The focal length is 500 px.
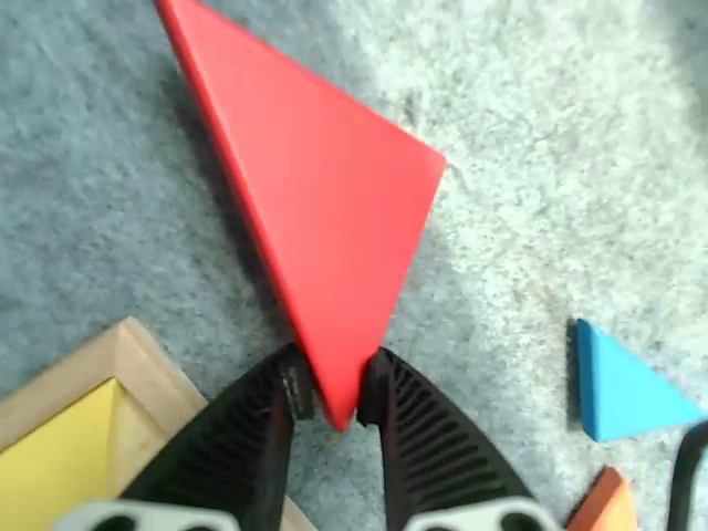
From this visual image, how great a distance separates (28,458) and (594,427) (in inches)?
5.79

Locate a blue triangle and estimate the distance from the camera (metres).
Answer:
(626, 386), 0.135 metres

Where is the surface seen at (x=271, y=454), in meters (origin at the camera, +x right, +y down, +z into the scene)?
(-0.017, 0.033, 0.089)

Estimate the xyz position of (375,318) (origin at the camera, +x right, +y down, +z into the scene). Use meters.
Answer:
(0.002, 0.012, 0.115)

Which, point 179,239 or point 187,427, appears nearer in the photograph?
point 187,427

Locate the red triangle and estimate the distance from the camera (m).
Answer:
(320, 210), 0.100 m

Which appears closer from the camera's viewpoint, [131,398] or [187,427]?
[187,427]

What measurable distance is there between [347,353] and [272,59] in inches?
2.49

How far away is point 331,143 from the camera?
9.7 cm

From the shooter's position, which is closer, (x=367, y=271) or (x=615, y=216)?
(x=367, y=271)

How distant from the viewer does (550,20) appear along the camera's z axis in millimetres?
119

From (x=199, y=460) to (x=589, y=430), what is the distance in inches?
4.19

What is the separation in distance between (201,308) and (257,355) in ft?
0.063

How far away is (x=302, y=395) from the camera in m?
0.109

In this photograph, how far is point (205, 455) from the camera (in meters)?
0.085

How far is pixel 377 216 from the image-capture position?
10.9 cm

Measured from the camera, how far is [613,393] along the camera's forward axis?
0.443ft

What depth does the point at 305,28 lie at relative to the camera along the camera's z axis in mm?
114

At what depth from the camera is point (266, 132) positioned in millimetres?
91
